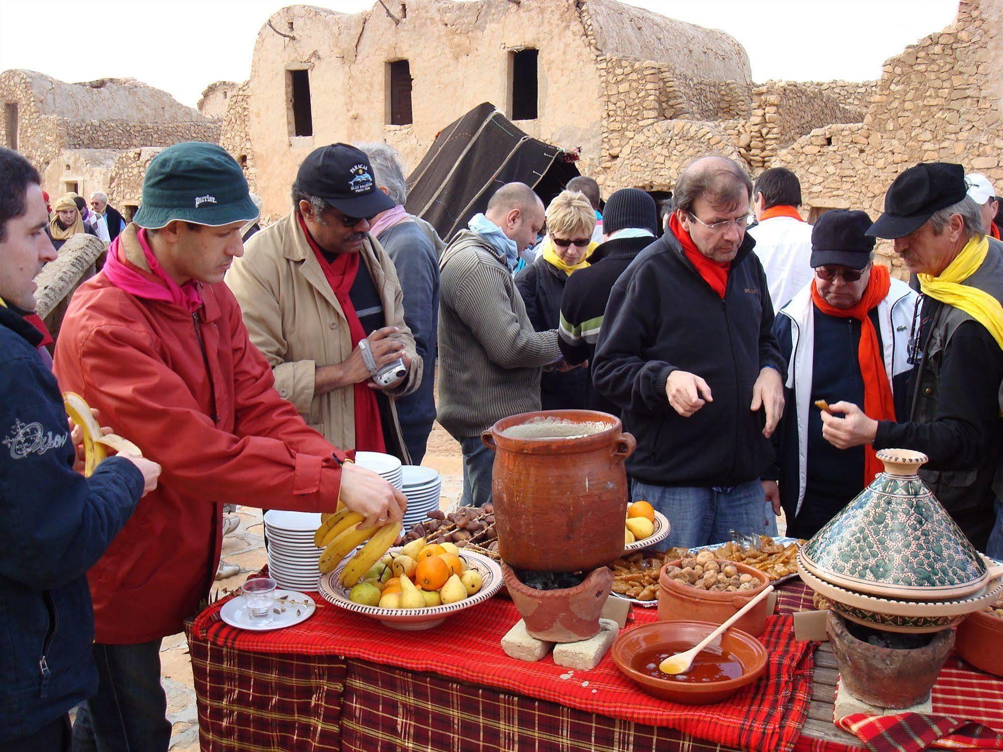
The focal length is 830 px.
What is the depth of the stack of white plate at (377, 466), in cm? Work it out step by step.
Edges: (355, 453), (402, 481)
Real span ~ 18.0 cm
Span in the image = sqrt((402 - 355)**2 + (481 - 453)**2) = 55 px
Depth = focal length * real span / span in the image = 830 * 18.0 / 55 = 271.6 cm
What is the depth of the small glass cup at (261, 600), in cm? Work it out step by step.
Edges: (259, 577), (259, 622)
Real span ~ 12.8 cm
Span in the image = 622 - 577 = 45 px
Depth = focal length * real span / span in the image = 830 * 12.8 / 45 = 236.1 cm
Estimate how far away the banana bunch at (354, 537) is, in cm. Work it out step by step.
Edges: (314, 537), (397, 537)
Real span ~ 23.3 cm
Span in the image = 397 - 314 = 83 px
Depth = focal length * real span / span in the image = 830 * 23.3 / 83 = 233.0 cm
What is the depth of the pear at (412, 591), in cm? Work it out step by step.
Edges: (405, 574), (405, 608)
Real span ~ 8.8 cm
Span in the image = 608 - 574 = 34 px
Depth = focal length * real span / span in the image = 830 * 8.8 / 34 = 214.8 cm
